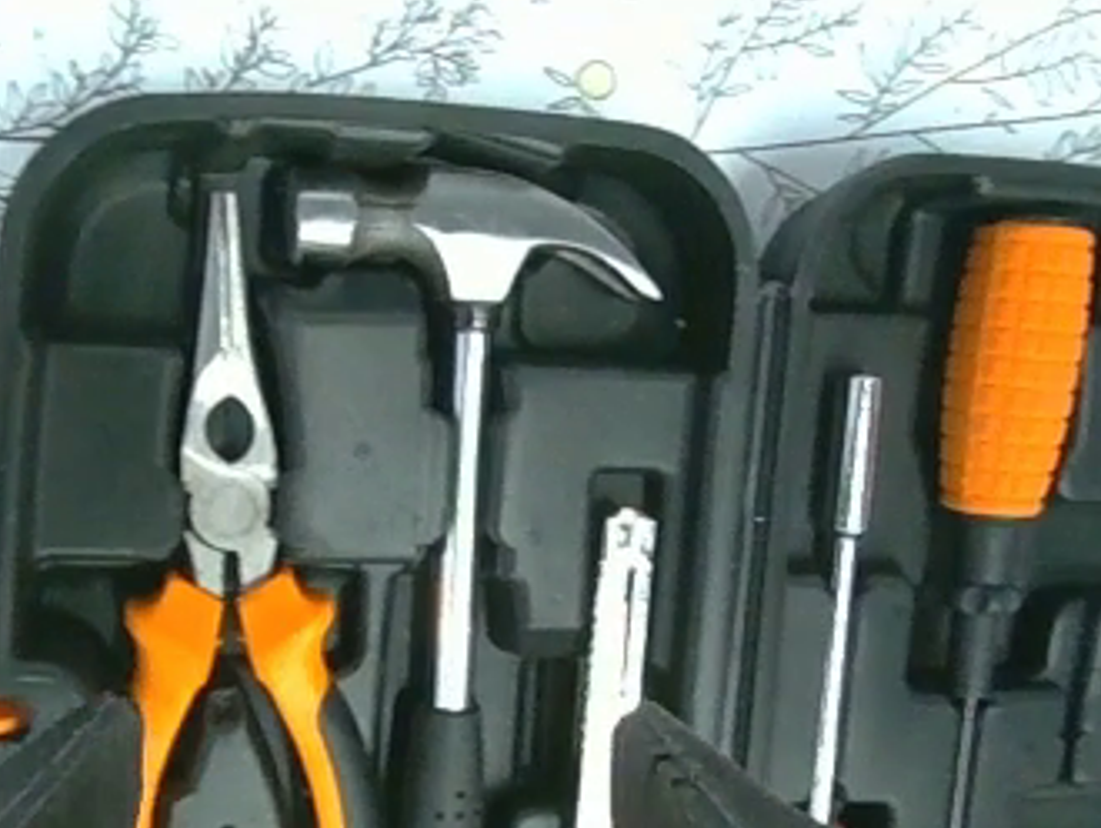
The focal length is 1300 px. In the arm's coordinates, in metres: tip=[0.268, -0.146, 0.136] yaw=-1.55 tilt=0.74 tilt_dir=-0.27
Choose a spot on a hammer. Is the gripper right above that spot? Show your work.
Hammer: pixel (468, 405)
Spot straight below the gripper: (243, 571)
Gap right in the image ≈ 0.044 m
Gap up in the image ≈ 0.030 m
Image right, in the arm's axes = (cos(yaw), sin(yaw)) = (cos(-1.55), sin(-1.55)) = (0.021, -1.000)
Image up, in the arm's axes = (-sin(yaw), cos(yaw)) = (1.000, 0.021)
Move = gap right × image right + gap up × image up = 0.044 × (0.021, -1.000) + 0.030 × (1.000, 0.021) = (0.031, -0.043) m
Goal = tip + move = (0.268, -0.146) + (0.031, -0.043) = (0.299, -0.189) m
Distance to move = √(0.031² + (-0.043)²) = 0.053 m
Lined up (within 0.02 m)? 0.053 ≥ 0.02, so no
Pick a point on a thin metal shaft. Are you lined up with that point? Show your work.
Thin metal shaft: pixel (845, 585)
Spot straight below the gripper: (243, 571)
Gap right in the image ≈ 0.129 m
Gap up in the image ≈ -0.009 m
Image right, in the arm's axes = (cos(yaw), sin(yaw)) = (cos(-1.55), sin(-1.55)) = (0.021, -1.000)
Image up, in the arm's axes = (-sin(yaw), cos(yaw)) = (1.000, 0.021)
Move = gap right × image right + gap up × image up = 0.129 × (0.021, -1.000) + (-0.009) × (1.000, 0.021) = (-0.006, -0.129) m
Goal = tip + move = (0.268, -0.146) + (-0.006, -0.129) = (0.262, -0.275) m
Distance to move = √((-0.006)² + (-0.129)²) = 0.129 m
Lined up (within 0.02 m)? 0.129 ≥ 0.02, so no
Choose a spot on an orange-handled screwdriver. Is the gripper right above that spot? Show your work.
Orange-handled screwdriver: pixel (1019, 362)
Spot straight below the gripper: (243, 571)
Gap right in the image ≈ 0.163 m
Gap up in the image ≈ 0.039 m
Image right, in the arm's axes = (cos(yaw), sin(yaw)) = (cos(-1.55), sin(-1.55)) = (0.021, -1.000)
Image up, in the arm's axes = (-sin(yaw), cos(yaw)) = (1.000, 0.021)
Move = gap right × image right + gap up × image up = 0.163 × (0.021, -1.000) + 0.039 × (1.000, 0.021) = (0.042, -0.162) m
Goal = tip + move = (0.268, -0.146) + (0.042, -0.162) = (0.310, -0.308) m
Distance to move = √(0.042² + (-0.162)²) = 0.167 m
Lined up (within 0.02 m)? 0.167 ≥ 0.02, so no
